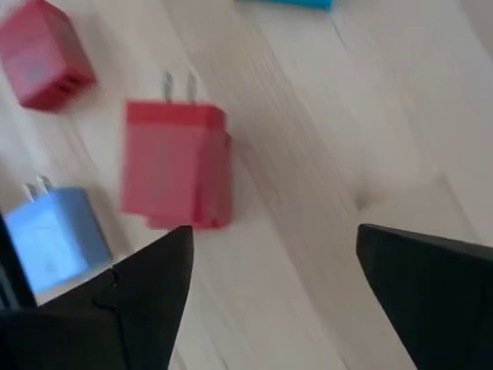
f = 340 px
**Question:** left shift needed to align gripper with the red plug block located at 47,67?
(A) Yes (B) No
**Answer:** A

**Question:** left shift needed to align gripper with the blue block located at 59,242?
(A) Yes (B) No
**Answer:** A

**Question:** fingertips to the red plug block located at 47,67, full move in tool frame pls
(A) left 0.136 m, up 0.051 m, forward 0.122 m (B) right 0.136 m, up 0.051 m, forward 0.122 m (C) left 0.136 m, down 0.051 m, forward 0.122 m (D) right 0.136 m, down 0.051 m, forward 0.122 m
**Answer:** A

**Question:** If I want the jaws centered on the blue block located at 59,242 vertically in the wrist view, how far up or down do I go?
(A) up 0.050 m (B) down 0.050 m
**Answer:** B

